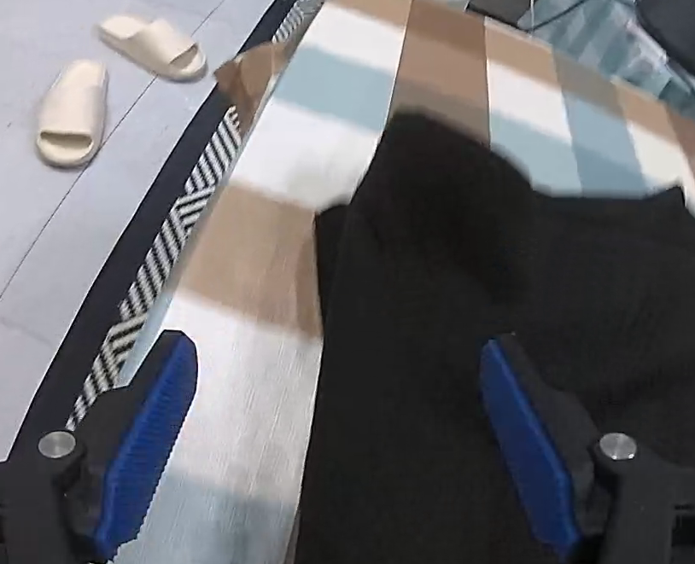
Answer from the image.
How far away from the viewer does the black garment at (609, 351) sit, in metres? ~0.210 m
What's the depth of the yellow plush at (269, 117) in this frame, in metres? Not found
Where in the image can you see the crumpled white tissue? Not in view
